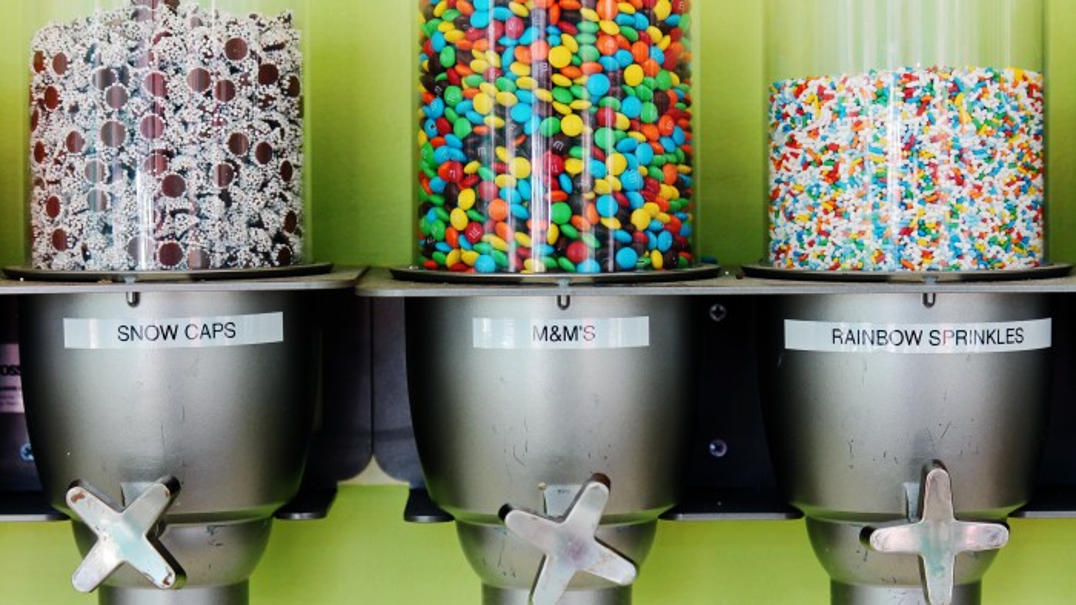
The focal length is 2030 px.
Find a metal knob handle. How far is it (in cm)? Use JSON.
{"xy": [125, 535], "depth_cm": 99.7}
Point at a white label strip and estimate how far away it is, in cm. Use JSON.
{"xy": [916, 338], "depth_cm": 102.7}
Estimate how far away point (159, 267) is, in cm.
104.3
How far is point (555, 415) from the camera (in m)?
1.026
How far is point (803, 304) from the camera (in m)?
1.059
